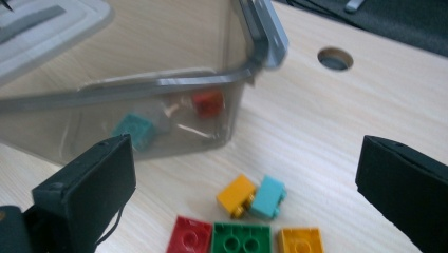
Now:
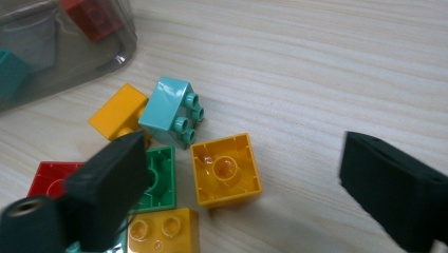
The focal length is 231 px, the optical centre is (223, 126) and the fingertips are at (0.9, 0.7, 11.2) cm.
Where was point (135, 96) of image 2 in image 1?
[248, 185]
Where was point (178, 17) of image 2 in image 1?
[262, 113]
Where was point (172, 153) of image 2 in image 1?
[270, 231]
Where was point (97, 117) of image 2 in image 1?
[223, 195]
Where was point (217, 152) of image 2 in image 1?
[298, 236]
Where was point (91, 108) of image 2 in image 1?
[196, 172]
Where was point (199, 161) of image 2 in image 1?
[286, 241]
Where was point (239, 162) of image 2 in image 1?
[312, 248]
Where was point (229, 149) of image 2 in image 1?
[306, 236]
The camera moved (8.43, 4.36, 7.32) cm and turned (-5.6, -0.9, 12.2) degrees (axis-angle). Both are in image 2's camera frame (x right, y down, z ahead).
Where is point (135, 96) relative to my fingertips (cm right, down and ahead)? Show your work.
Same point in image 1: (248, 185)
Lens distortion: small
Without the rotation = (248, 185) rotated by (5.6, 0.9, -12.2) degrees = (261, 155)
Disparity in x = 261 - 135 = 126 px
Pixels from centre = 261 - 223 = 38 px
Depth = (focal length * move right - pixels from centre * move ahead) / disparity = (231 * 8.43 - 38 * 7.32) / 126 = (1947.33 - 278.16) / 126 = 1669.17 / 126 = 13.2 cm
Right of the camera = (x - centre x) * depth / focal length = (135 - 223) * 13.2 / 231 = -5.0 cm
Down from the camera = (y - centre y) * depth / focal length = (96 - 126) * 13.2 / 231 = -1.7 cm
From the fingertips = (right, down, depth) - fingertips = (-5.0, -1.7, 13.2) - (0.9, 0.7, 11.2) = (-5.9, -2.4, 2.0) cm
If I closed now, would that point be between the fingertips? no
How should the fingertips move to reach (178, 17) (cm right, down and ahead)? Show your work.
Same point in image 1: (262, 113)
Lens distortion: small
Without the rotation = (262, 113) rotated by (5.6, 0.9, -12.2) degrees = (260, 82)
Disparity in x = 260 - 178 = 82 px
Pixels from centre = 260 - 223 = 37 px
Depth = (focal length * move right - pixels from centre * move ahead) / disparity = (231 * 8.43 - 37 * 7.32) / 82 = (1947.33 - 270.84) / 82 = 1676.49 / 82 = 20.4 cm
Right of the camera ≈ -4.1 cm
Down from the camera ≈ -9.8 cm
From the fingertips = (right, down, depth) - fingertips = (-4.1, -9.8, 20.4) - (0.9, 0.7, 11.2) = (-5.0, -10.5, 9.2) cm
If I closed now, would that point be between the fingertips? no
